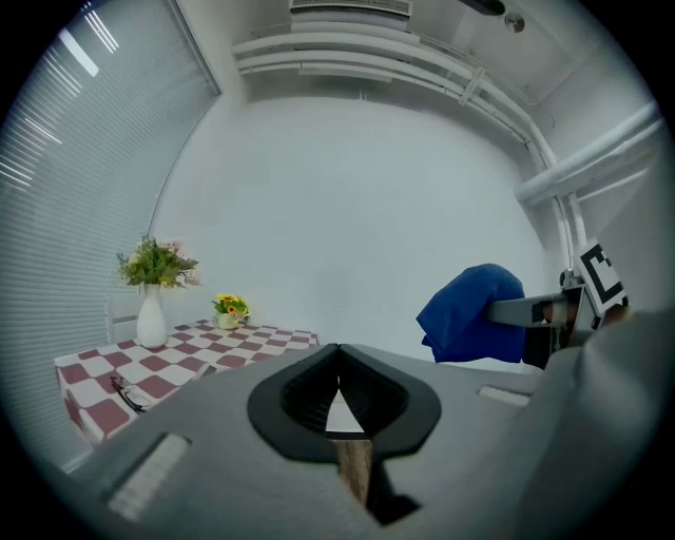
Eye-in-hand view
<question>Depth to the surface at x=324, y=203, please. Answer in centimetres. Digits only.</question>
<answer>87.8</answer>
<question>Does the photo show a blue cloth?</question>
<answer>yes</answer>
